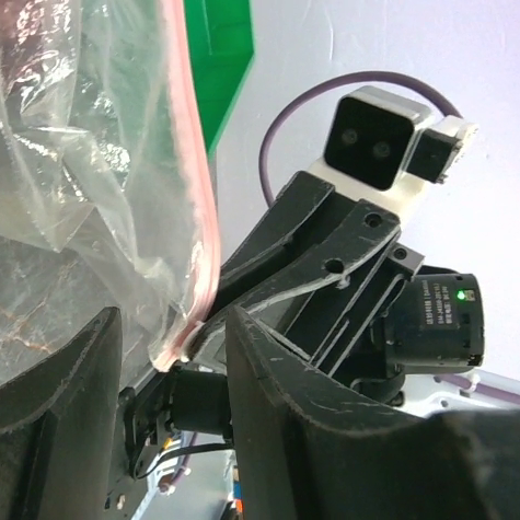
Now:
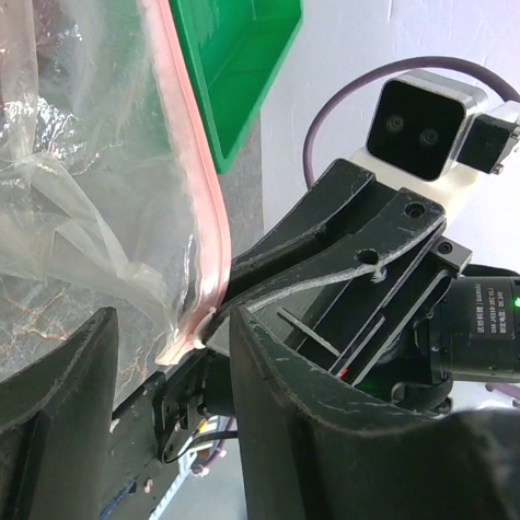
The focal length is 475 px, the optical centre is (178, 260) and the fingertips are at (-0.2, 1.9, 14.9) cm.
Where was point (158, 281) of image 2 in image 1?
[169, 280]
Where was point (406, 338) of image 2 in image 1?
[364, 336]
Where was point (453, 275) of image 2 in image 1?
[407, 278]
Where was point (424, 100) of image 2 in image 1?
[376, 115]
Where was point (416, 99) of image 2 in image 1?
[369, 114]
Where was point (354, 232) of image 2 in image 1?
[319, 243]
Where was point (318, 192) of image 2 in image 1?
[282, 204]
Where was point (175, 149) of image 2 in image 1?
[181, 155]
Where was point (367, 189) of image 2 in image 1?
[328, 201]
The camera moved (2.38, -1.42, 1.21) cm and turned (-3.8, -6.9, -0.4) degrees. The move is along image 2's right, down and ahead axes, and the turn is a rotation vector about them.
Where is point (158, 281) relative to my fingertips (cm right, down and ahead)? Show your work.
In image 1: (169, 280)
Lens distortion: small
Without the rotation = (169, 280) rotated by (3.8, 6.9, 0.4) degrees = (226, 249)
Shift in x = 226 - 158 = 68 px
Pixels from centre = 226 - 178 = 48 px
Depth = (focal length · move right - pixels from centre · move ahead) / shift = (475 · 2.38 - 48 · 1.21) / 68 = (1130.5 - 58.08) / 68 = 1072.42 / 68 = 15.8 cm
Right of the camera = (x - centre x) · depth / focal length = (158 - 178) · 15.8 / 475 = -0.7 cm
Down from the camera = (y - centre y) · depth / focal length = (281 - 260) · 15.8 / 475 = 0.7 cm
Offset = (right, down, depth) - fingertips = (-0.7, 0.7, 15.8) - (-0.2, 1.9, 14.9) = (-0.5, -1.2, 0.9) cm
Would the fingertips close on that exact spot? maybe
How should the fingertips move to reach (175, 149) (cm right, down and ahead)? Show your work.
In image 1: (181, 155)
Lens distortion: small
Without the rotation = (181, 155) rotated by (3.8, 6.9, 0.4) degrees = (240, 121)
Shift in x = 240 - 175 = 65 px
Pixels from centre = 240 - 178 = 62 px
Depth = (focal length · move right - pixels from centre · move ahead) / shift = (475 · 2.38 - 62 · 1.21) / 65 = (1130.5 - 75.02) / 65 = 1055.48 / 65 = 16.2 cm
Right of the camera = (x - centre x) · depth / focal length = (175 - 178) · 16.2 / 475 = -0.1 cm
Down from the camera = (y - centre y) · depth / focal length = (149 - 260) · 16.2 / 475 = -3.8 cm
Offset = (right, down, depth) - fingertips = (-0.1, -3.8, 16.2) - (-0.2, 1.9, 14.9) = (0.1, -5.7, 1.3) cm
Would the fingertips close on that exact spot? no
